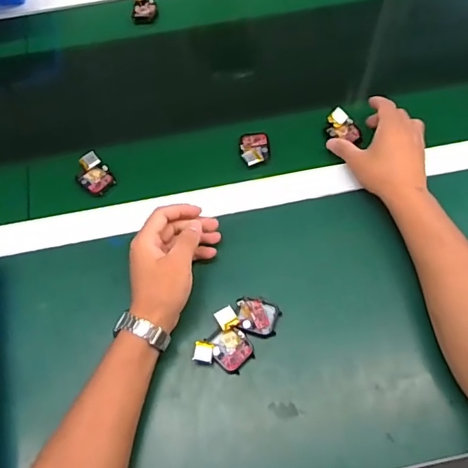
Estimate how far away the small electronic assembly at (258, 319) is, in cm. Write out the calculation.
Opposite edges: (236, 313), (281, 313)
Physical size ≈ 4.8 cm
Size in the image = 281 - 236 = 45 px
Focal length ≈ 470 px
Depth = focal length · physical size / size in the image = 470 · 4.8 / 45 = 50.1 cm
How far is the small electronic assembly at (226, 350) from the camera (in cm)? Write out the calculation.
Opposite edges: (193, 351), (253, 351)
Physical size ≈ 6.1 cm
Size in the image = 253 - 193 = 60 px
Depth = focal length · physical size / size in the image = 470 · 6.1 / 60 = 47.8 cm
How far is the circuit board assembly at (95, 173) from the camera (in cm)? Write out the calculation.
Opposite edges: (79, 158), (106, 190)
Physical size ≈ 5.3 cm
Size in the image = √((106 - 79)² + (190 - 158)²) = 42 px
Depth = focal length · physical size / size in the image = 470 · 5.3 / 42 = 59.3 cm
